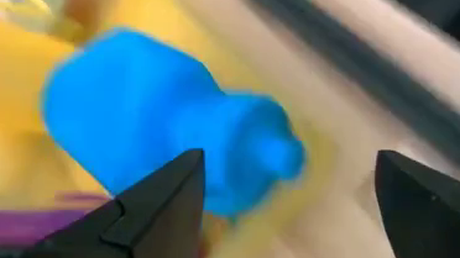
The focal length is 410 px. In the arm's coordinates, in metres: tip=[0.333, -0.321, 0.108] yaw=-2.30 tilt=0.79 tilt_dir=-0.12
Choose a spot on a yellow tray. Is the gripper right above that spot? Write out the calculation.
Yellow tray: at (144, 9)
Where the gripper would land: (387, 186)
Gap right in the picture: about -0.180 m
Gap up in the picture: about 0.148 m
Picture right, in the arm's axes = (cos(yaw), sin(yaw)) = (cos(-2.30), sin(-2.30)) = (-0.666, -0.746)
Picture up, in the arm's axes = (-sin(yaw), cos(yaw)) = (0.746, -0.666)
Move = gap right * picture right + gap up * picture up = -0.180 * (-0.666, -0.746) + 0.148 * (0.746, -0.666) = (0.230, 0.036) m
Goal = tip + move = (0.333, -0.321) + (0.230, 0.036) = (0.563, -0.285) m
Distance to move = sqrt(0.230^2 + 0.036^2) = 0.233 m
Lined up (within 0.02 m)? 0.233 >= 0.02, so no
